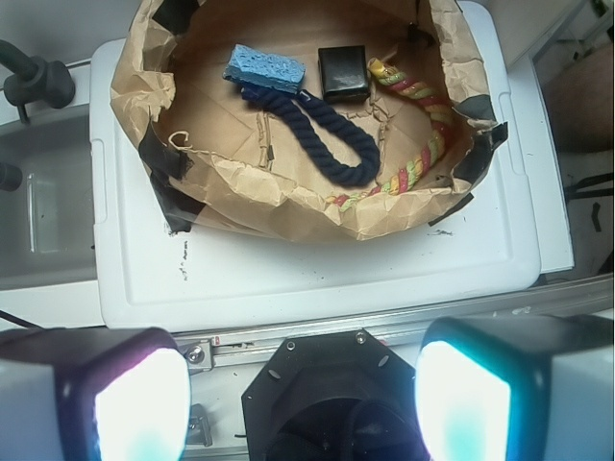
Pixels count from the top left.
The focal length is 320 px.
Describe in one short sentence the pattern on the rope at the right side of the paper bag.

It has twisted strands of red, yellow and green.

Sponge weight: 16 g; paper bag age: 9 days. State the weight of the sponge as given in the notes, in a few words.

16 g

In three-dimensional space, how far apart are the blue sponge near (266, 67) and the point at (267, 101)?

30 mm

Tell me the distance from the camera to the blue sponge near (266, 67).

289 mm

Hey, which is nearer the camera, the point at (239, 124) or the point at (421, 199)?

the point at (421, 199)

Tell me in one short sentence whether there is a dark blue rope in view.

Yes, there is a dark blue rope in view.

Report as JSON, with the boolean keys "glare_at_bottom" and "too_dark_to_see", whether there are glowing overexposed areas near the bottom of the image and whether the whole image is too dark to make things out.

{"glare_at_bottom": true, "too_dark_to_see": false}

